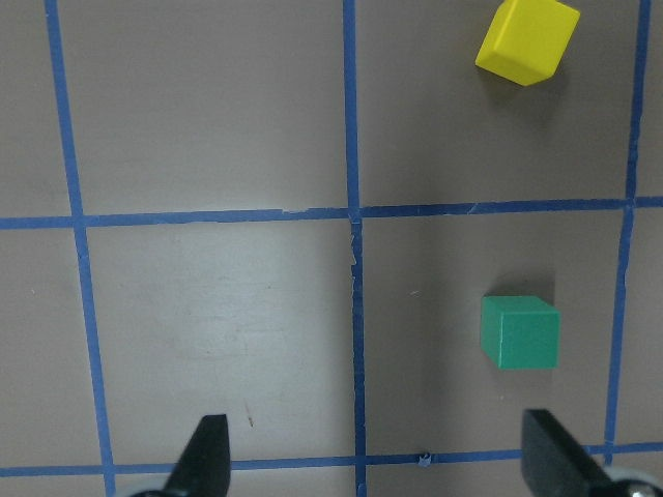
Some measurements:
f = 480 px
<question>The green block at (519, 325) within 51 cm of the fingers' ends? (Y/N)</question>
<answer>Y</answer>
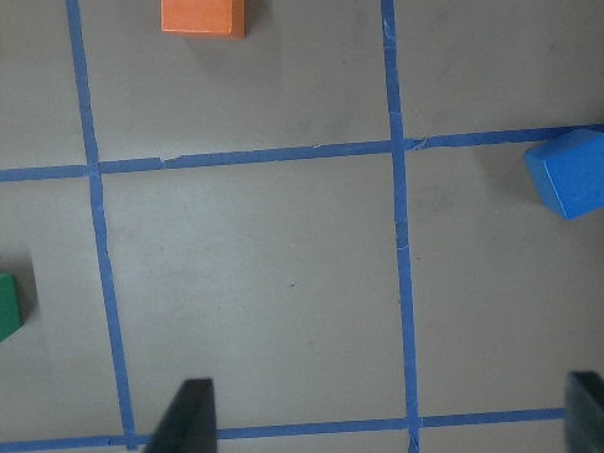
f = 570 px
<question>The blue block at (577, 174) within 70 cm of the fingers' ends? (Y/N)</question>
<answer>Y</answer>
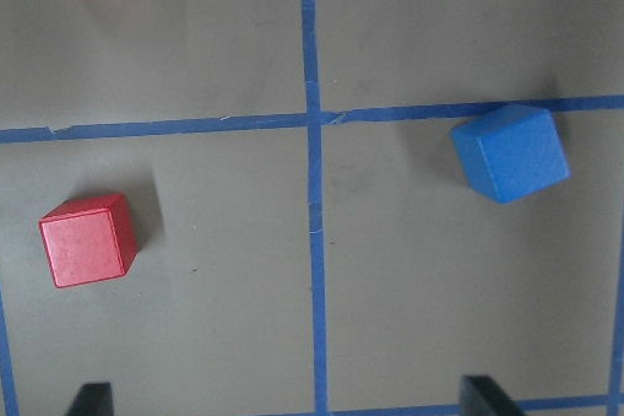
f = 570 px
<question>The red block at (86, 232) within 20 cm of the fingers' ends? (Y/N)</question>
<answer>N</answer>
